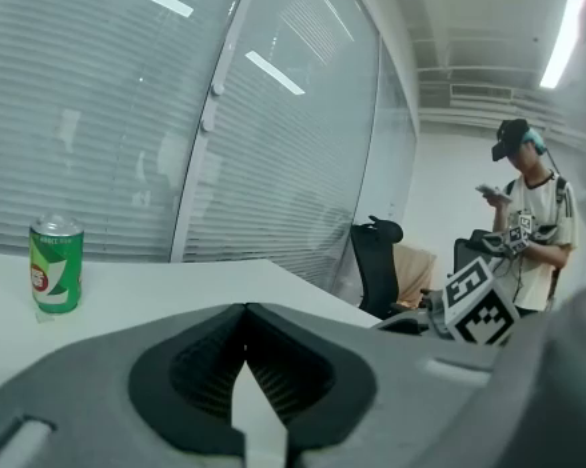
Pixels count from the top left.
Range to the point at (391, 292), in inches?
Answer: About 53.7 inches from the camera.
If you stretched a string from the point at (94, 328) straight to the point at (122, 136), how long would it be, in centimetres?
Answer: Roughly 34.8 centimetres.
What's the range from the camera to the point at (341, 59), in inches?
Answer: Approximately 29.8 inches.
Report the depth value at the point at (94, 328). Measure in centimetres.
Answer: Approximately 15.3 centimetres.
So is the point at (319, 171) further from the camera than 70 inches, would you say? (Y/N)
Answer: N
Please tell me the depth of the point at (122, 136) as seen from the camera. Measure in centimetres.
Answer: 27.4 centimetres.
